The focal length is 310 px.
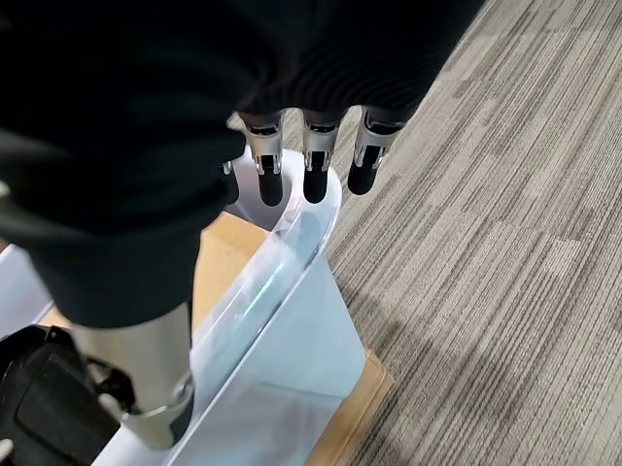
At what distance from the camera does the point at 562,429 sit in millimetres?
399

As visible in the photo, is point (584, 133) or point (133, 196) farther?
point (584, 133)

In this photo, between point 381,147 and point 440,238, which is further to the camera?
point 440,238

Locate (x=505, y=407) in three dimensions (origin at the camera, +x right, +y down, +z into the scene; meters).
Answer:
(0.296, 0.225, 0.434)

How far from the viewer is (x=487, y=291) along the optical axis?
0.534 meters

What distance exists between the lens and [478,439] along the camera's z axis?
42.3cm

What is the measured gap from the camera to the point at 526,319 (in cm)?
48.8

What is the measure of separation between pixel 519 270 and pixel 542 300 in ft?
0.204

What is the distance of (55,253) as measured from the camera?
0.051 m

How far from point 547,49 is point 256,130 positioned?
1.087 m

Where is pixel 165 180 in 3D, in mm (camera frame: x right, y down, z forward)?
(-22, -12, 52)

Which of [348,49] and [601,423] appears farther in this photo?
[601,423]

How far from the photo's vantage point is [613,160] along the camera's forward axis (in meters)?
0.576

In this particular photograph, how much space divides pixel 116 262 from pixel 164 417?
0.050m

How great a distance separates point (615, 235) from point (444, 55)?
0.659 m

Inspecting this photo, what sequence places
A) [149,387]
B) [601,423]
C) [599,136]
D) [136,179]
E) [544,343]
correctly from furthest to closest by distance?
[599,136] > [544,343] > [601,423] > [149,387] > [136,179]

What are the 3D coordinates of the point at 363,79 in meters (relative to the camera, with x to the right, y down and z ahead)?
(0.016, -0.040, 0.073)

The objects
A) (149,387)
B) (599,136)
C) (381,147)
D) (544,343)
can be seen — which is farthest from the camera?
(599,136)

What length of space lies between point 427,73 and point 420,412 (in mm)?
516

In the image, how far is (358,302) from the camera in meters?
0.633

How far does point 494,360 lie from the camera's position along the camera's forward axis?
18.63 inches

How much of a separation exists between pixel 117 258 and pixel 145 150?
0.063 feet

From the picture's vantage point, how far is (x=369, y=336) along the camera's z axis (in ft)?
1.911
